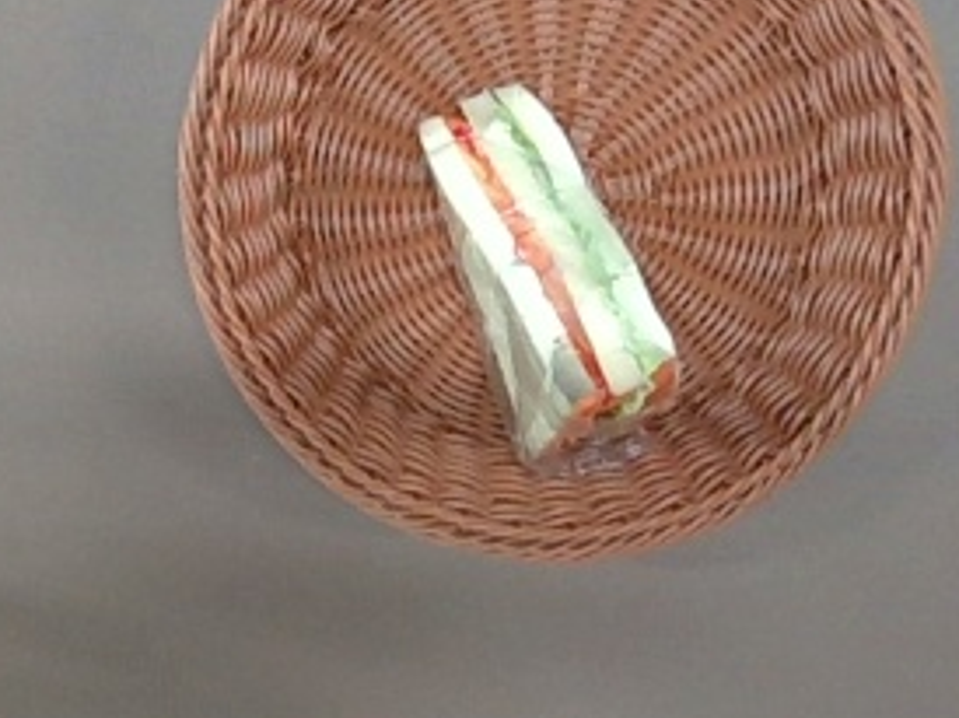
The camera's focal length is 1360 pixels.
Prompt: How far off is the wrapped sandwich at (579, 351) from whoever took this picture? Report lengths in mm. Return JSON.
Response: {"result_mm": 472}

